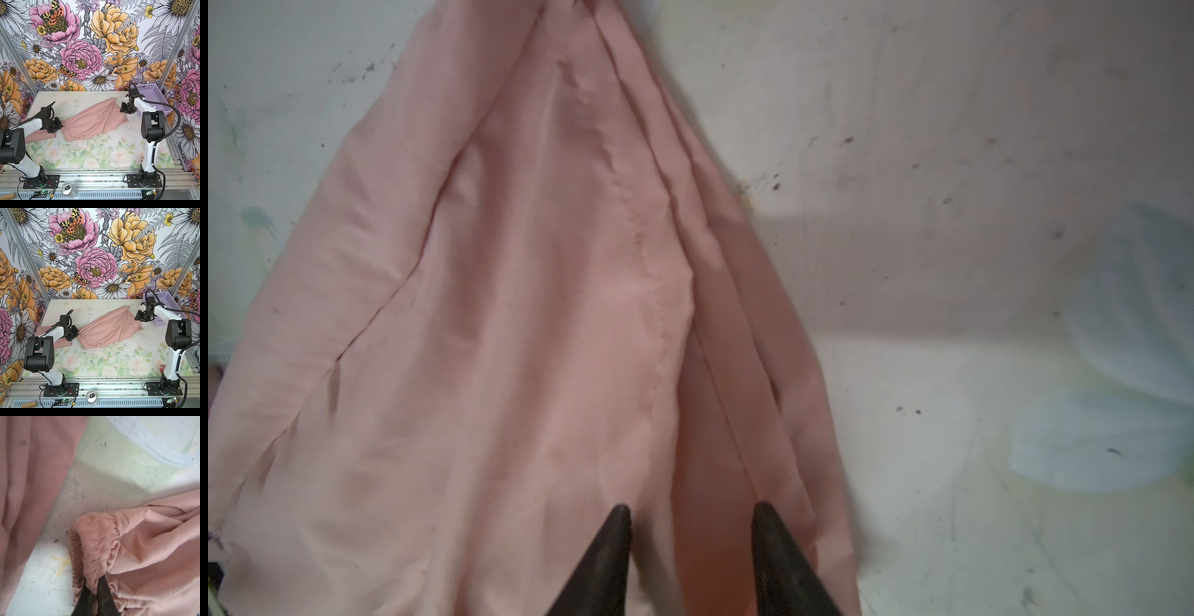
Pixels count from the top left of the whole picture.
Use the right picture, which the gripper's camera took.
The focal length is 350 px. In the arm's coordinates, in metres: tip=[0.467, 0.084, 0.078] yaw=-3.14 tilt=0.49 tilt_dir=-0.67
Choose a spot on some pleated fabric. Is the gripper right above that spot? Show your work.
Pleated fabric: pixel (528, 319)
Where the gripper would land: (744, 420)
Error right in the image ≈ -0.074 m
Error up in the image ≈ 0.044 m
Image right, in the arm's axes = (cos(yaw), sin(yaw)) = (cos(-3.14), sin(-3.14)) = (-1.000, -0.002)
Image up, in the arm's axes = (-sin(yaw), cos(yaw)) = (0.002, -1.000)
Move = error right · image right + error up · image up = -0.074 · (-1.000, -0.002) + 0.044 · (0.002, -1.000) = (0.074, -0.044) m
New position = tip + move = (0.467, 0.084) + (0.074, -0.044) = (0.541, 0.040) m
Distance to move = √(0.074² + (-0.044)²) = 0.086 m
Lined up (within 0.02 m)? 0.086 ≥ 0.02, so no
